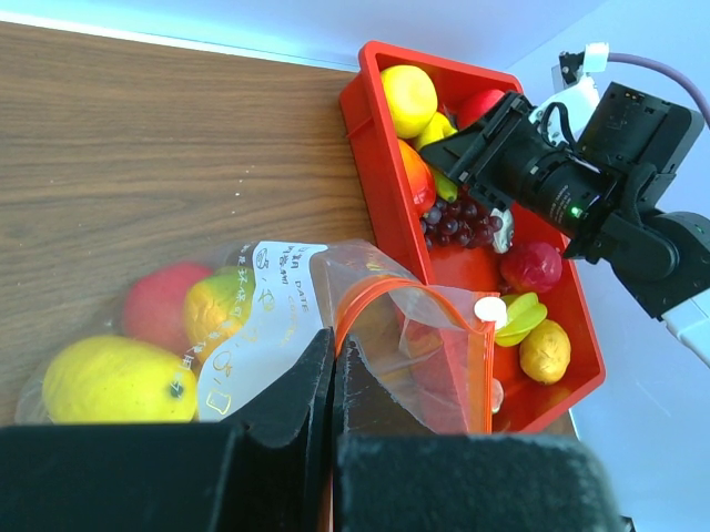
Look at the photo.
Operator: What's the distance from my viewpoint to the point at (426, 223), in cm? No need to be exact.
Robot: 47 centimetres
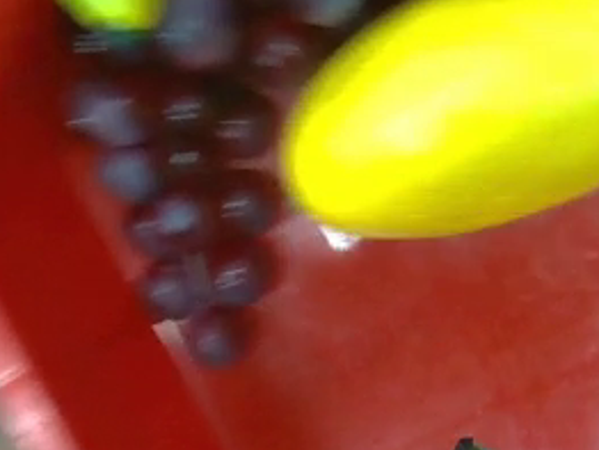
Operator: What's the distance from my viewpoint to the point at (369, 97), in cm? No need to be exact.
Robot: 22 centimetres
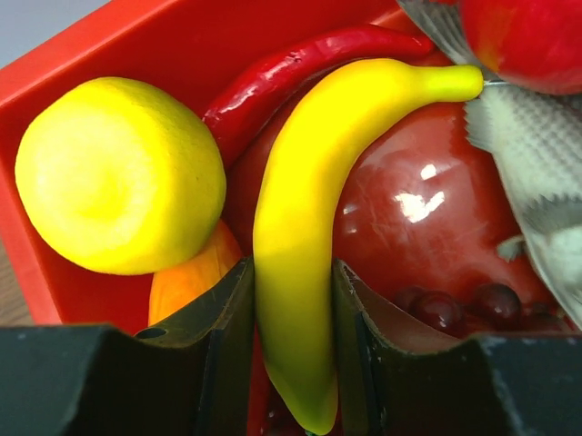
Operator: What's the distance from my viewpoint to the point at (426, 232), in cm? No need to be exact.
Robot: 18 centimetres
